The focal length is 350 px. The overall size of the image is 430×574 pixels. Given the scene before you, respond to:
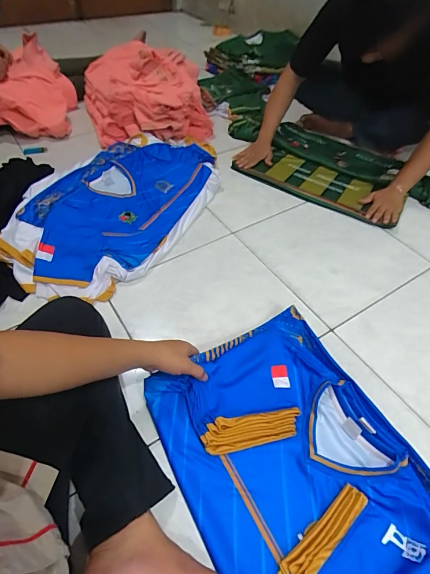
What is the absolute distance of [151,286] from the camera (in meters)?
0.875

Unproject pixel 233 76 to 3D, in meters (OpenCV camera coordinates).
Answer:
(0.079, -0.883, 1.476)

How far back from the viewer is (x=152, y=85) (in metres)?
1.134

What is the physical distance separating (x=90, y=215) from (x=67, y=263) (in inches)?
5.64

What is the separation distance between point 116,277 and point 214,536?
57.9cm

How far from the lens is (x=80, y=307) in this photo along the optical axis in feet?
2.264

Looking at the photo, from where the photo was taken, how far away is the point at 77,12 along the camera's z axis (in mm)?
2061

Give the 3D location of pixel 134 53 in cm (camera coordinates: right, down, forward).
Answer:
(-27.8, -80.5, 121.6)

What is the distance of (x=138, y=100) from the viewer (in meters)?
1.138

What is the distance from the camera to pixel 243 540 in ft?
1.794

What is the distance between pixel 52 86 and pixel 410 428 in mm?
1507

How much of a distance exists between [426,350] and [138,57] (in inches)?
48.47

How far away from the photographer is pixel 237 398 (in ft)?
2.243

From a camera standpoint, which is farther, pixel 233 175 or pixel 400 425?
pixel 233 175

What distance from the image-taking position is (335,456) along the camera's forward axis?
61.9cm

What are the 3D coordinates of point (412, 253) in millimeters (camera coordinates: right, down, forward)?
(556, -93, 989)

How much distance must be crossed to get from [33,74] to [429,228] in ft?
4.711

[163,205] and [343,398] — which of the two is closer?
[343,398]

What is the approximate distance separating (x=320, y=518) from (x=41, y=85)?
4.967 feet

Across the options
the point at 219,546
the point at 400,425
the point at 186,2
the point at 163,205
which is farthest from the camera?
the point at 186,2

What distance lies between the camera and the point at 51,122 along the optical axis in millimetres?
1267

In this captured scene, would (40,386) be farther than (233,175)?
No

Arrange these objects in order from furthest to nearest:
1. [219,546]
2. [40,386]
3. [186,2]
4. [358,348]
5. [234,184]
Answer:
[186,2]
[234,184]
[358,348]
[219,546]
[40,386]
